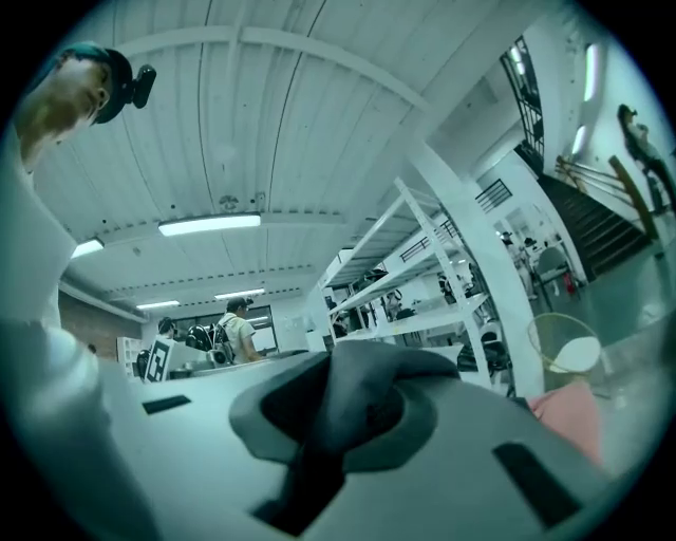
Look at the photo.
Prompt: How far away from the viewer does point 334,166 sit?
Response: 1.7 m

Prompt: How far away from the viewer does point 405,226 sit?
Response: 1.4 m

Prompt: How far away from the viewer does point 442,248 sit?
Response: 0.8 m

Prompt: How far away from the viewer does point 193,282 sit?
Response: 2.9 m

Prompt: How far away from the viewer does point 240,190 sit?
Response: 1.6 m

